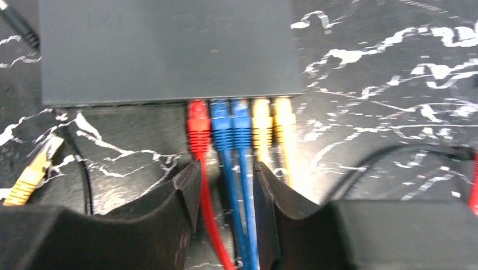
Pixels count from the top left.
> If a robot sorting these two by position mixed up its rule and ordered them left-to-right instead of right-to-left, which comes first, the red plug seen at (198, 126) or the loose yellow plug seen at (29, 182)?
the loose yellow plug
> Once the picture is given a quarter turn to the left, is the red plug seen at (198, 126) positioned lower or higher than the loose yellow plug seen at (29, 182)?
higher
